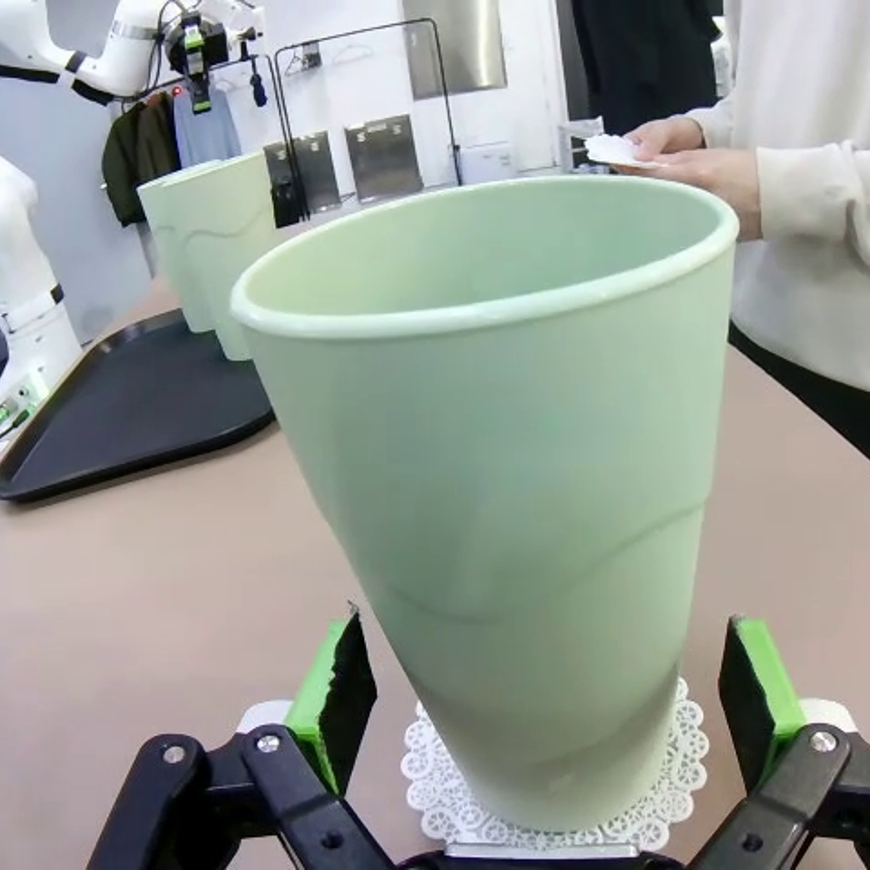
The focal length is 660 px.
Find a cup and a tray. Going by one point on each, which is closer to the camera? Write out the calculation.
Cup: at (488, 361), depth ≈ 7.6 cm
Tray: at (154, 397), depth ≈ 46.5 cm
Compare the depths: 7.6 < 46.5
Closer: cup
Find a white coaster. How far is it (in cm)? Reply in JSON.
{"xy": [441, 796], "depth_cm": 18.4}
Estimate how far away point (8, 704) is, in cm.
21.8
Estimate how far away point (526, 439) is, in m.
0.083
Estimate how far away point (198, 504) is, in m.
0.336
